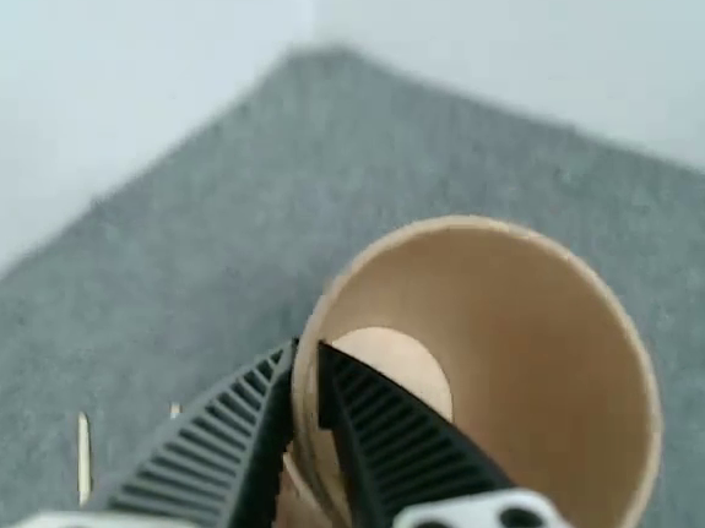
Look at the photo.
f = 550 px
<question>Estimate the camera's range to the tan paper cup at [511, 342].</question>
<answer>~0.173 meters</answer>
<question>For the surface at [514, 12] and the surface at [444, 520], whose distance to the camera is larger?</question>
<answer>the surface at [514, 12]</answer>
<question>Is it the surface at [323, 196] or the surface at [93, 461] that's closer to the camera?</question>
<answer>the surface at [93, 461]</answer>
